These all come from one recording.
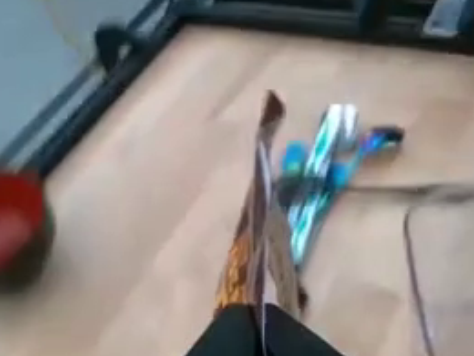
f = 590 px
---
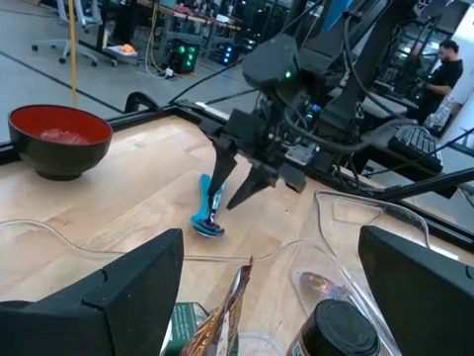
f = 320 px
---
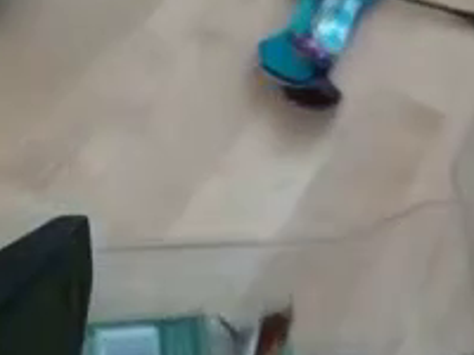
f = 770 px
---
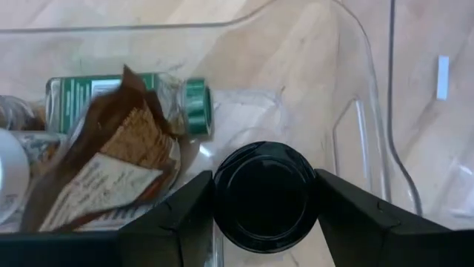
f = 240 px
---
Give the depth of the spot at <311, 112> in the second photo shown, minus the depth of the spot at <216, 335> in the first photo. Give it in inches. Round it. 17 inches
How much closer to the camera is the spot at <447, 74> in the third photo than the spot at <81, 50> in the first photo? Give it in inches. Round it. 75 inches
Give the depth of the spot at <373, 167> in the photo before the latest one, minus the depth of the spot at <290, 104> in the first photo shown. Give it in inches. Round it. -6 inches
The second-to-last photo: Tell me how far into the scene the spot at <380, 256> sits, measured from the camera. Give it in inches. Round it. Around 16 inches
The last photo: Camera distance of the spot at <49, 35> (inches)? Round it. Around 8 inches
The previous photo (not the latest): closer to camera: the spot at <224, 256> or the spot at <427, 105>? The spot at <224, 256>
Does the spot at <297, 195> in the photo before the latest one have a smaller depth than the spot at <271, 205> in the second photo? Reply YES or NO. YES
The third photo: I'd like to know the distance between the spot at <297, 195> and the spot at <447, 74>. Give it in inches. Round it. Around 6 inches
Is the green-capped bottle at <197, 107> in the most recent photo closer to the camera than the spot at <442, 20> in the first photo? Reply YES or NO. YES
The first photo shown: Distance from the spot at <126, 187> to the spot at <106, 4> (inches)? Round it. Around 90 inches
